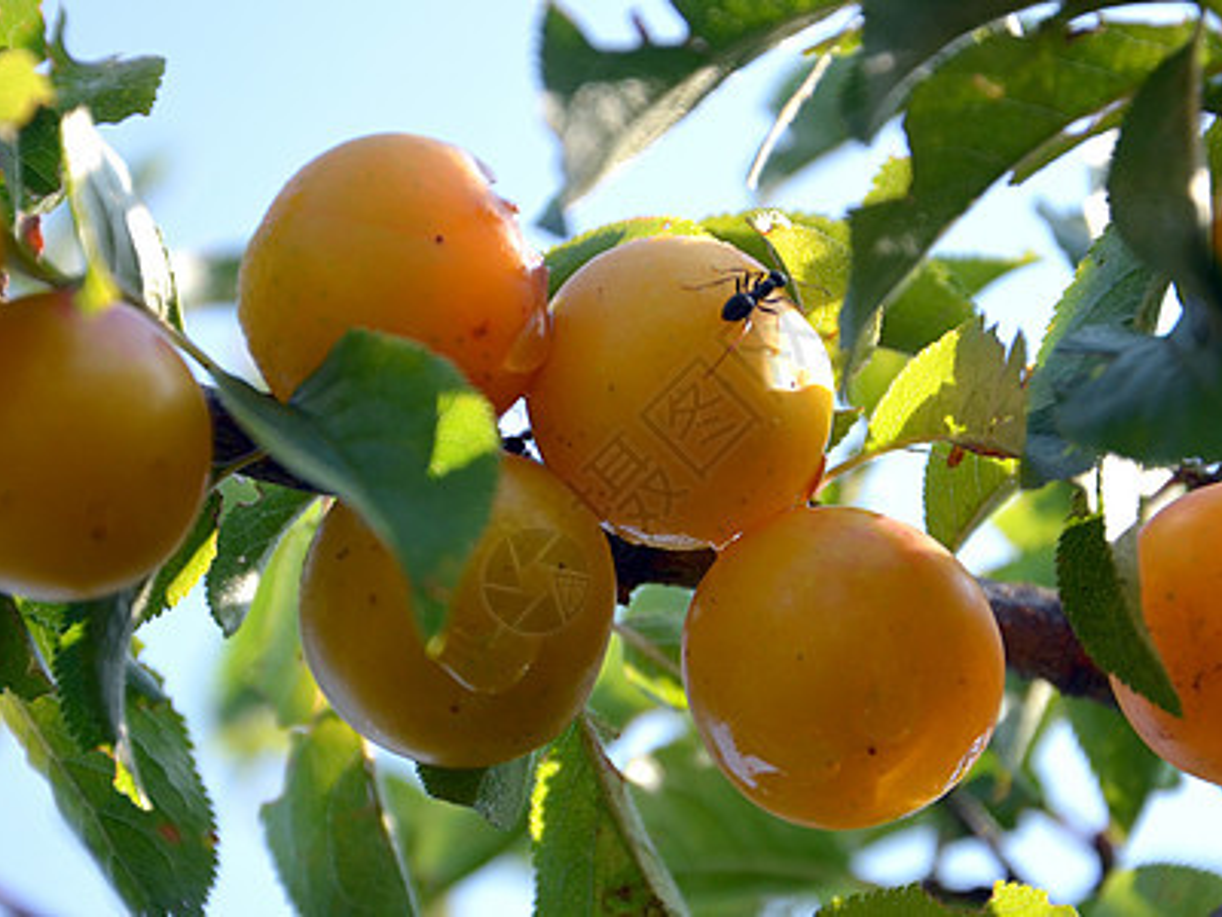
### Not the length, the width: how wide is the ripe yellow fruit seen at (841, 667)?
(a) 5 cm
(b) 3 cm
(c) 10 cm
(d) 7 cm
b

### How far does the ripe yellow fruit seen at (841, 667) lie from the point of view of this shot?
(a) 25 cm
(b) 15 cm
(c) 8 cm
a

